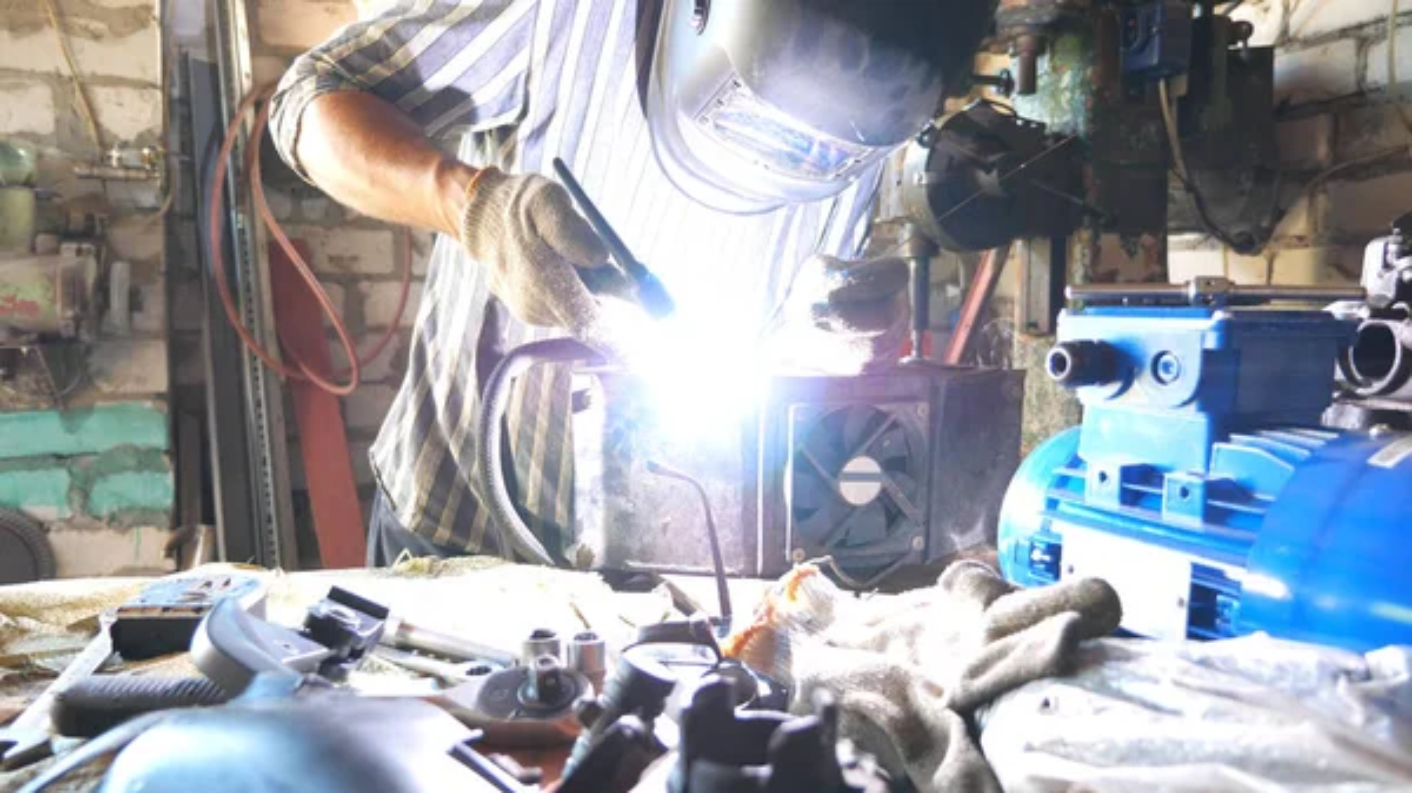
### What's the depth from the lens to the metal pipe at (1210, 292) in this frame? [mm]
~936 mm.

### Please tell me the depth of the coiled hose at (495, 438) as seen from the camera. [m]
~1.217 m.

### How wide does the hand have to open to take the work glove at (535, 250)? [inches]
~4.4 in.

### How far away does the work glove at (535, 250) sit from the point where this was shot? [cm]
~114.2 cm.

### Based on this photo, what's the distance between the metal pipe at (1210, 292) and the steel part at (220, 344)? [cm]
~233.5 cm.

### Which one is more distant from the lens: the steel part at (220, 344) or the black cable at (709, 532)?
The steel part.

